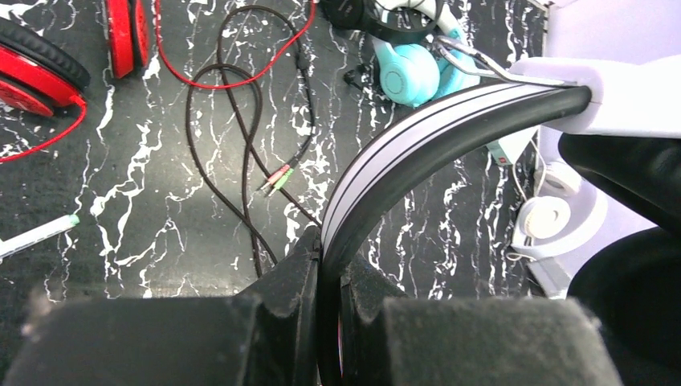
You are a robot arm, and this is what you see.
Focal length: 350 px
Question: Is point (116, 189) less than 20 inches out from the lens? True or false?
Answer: True

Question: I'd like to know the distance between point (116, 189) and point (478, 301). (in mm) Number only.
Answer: 419

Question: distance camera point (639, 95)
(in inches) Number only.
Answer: 3

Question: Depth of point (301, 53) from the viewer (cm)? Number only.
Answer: 47

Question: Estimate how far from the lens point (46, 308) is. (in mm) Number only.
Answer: 341

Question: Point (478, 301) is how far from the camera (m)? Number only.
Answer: 0.03

